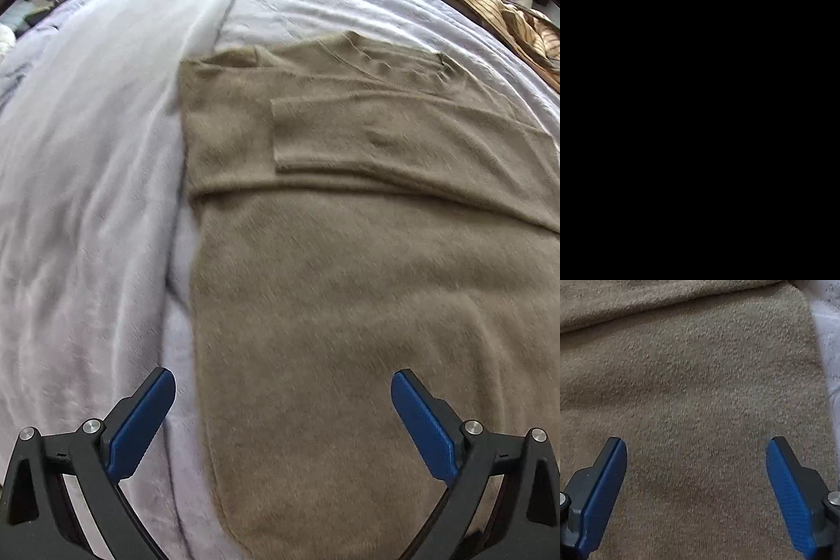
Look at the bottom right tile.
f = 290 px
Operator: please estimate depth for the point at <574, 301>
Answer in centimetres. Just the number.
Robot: 21.7
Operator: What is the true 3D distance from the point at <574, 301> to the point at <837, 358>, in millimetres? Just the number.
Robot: 218
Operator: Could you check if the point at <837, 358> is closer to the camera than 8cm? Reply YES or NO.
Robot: NO.
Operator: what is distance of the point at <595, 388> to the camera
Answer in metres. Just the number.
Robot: 0.212
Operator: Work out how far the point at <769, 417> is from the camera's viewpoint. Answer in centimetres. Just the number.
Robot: 18.0
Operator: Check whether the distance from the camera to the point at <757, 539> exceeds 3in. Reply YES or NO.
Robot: YES.
